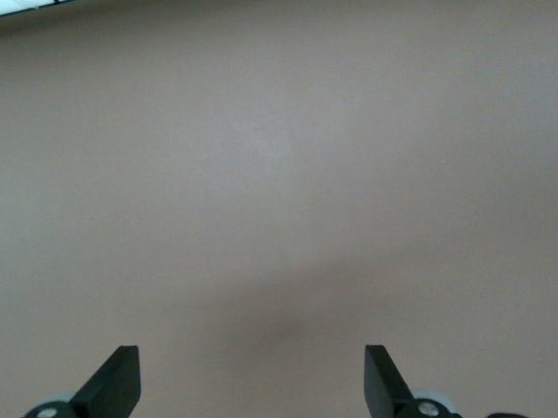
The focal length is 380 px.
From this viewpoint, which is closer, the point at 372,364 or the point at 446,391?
the point at 372,364

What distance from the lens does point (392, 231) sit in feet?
1.89

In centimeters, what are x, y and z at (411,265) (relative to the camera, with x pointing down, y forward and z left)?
(8.6, 57.8, -20.0)

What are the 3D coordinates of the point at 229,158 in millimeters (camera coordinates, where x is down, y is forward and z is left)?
(-77, 578, 74)

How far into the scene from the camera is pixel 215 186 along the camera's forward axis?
1.904 ft

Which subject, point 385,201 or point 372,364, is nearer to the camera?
point 372,364

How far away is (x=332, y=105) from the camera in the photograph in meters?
0.57

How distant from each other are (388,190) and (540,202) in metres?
0.23

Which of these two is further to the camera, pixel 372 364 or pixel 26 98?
pixel 26 98

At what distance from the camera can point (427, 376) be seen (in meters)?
0.58

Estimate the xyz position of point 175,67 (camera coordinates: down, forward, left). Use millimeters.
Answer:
(-213, 572, 156)

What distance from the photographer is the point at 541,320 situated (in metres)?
0.58

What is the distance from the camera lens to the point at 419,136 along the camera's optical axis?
1.870 ft

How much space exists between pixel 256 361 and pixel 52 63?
55.2 cm

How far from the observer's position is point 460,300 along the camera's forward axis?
57.8 centimetres

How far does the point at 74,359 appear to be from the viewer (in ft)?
1.96

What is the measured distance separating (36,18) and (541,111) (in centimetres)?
77.0

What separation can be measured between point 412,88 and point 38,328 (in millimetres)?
687

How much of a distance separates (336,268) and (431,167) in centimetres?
20.8

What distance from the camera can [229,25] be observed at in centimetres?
56.7

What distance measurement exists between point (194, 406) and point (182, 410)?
0.79 inches
